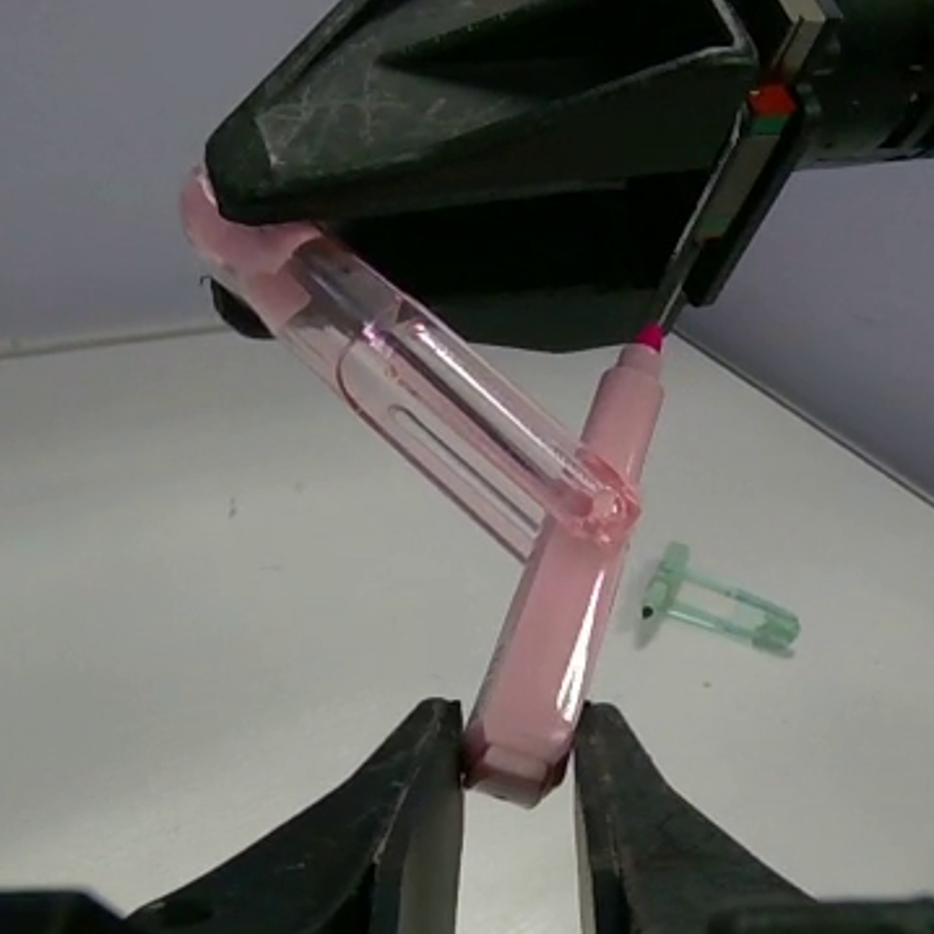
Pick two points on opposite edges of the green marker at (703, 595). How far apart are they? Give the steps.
Actual size ≈ 8.6 cm
Edges: (651, 578), (799, 627)
Size in pixels = sqrt((799 - 651)^2 + (627 - 578)^2) = 156 px
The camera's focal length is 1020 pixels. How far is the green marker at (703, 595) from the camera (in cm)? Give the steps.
Depth = focal length * actual size / size in pixels = 1020 * 8.6 / 156 = 56.2 cm
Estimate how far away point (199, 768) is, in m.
0.41
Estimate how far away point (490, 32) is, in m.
0.15
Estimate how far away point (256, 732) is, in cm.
42.7
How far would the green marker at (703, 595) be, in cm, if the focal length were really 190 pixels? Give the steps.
Depth = focal length * actual size / size in pixels = 190 * 8.6 / 156 = 10.5 cm
